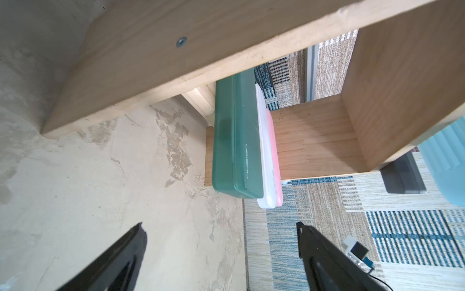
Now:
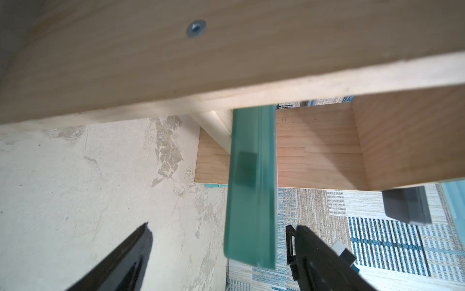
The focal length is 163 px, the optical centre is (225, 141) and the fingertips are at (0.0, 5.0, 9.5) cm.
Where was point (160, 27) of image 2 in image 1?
[160, 45]
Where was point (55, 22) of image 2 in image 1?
[92, 56]
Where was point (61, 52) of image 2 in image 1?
[97, 73]
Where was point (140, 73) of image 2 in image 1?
[150, 72]
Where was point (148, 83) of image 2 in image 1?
[155, 76]
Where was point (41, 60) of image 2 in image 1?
[84, 82]
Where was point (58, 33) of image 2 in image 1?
[94, 62]
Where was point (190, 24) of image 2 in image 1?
[177, 40]
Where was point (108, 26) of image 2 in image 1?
[128, 51]
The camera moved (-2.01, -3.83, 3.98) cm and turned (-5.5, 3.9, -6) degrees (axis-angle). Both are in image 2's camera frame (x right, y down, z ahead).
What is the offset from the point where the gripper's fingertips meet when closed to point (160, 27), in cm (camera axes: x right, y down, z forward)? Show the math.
Same point in image 1: (160, 45)
Lens distortion: small, but non-square pixels can throw off triangulation
Depth by eye: about 8.7 cm
Right of the camera: about -3.4 cm
Down from the camera: about -5.7 cm
Offset = (right, down, depth) - fingertips = (-3.4, -5.7, 8.7) - (0.0, 5.0, 9.5) = (-3.4, -10.7, -0.8) cm
Between the fingers? no
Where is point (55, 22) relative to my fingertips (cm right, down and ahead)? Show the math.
Same point in image 1: (92, 56)
Lens distortion: small
Corrected for the turn = (92, 56) rotated by (5.5, -3.9, 6) degrees = (75, 13)
Disparity in x = 75 - 55 = 20 px
Pixels from centre = 75 - 225 = -150 px
Depth = (focal length * move right - pixels from centre * move ahead) / disparity = (163 * (-2.01) - (-150) * 3.98) / 20 = (-327.63 - (-597)) / 20 = 269.37 / 20 = 13.5 cm
Right of the camera: about -14.1 cm
Down from the camera: about -9.3 cm
Offset = (right, down, depth) - fingertips = (-14.1, -9.3, 13.5) - (0.0, 5.0, 9.5) = (-14.1, -14.3, 4.0) cm
Between the fingers? no
